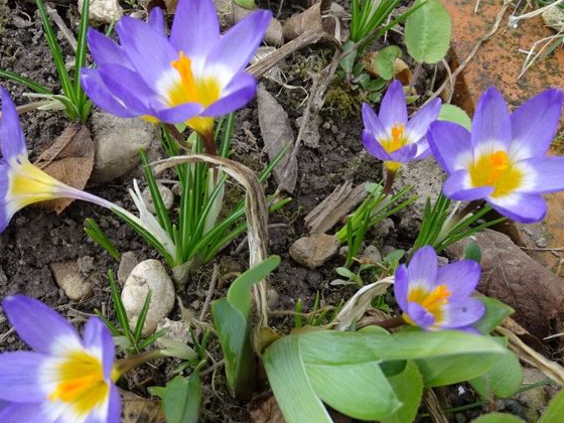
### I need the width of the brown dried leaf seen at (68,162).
2.5 cm

